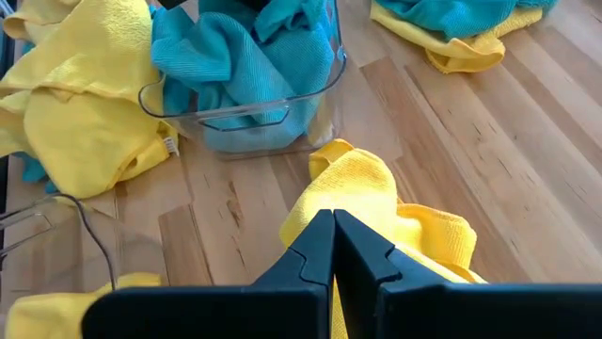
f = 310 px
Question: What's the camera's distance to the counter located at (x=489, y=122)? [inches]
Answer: Maybe 11.7 inches.

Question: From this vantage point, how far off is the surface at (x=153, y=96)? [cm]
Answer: That's 29.9 centimetres.

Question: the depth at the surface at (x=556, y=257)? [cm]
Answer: Depth: 24.5 centimetres.

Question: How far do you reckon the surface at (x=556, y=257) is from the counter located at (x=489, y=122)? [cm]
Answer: The distance is about 13.1 centimetres.

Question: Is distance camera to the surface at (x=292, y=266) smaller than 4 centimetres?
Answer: No.

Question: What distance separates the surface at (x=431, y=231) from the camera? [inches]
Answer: The surface at (x=431, y=231) sits about 9.6 inches away.

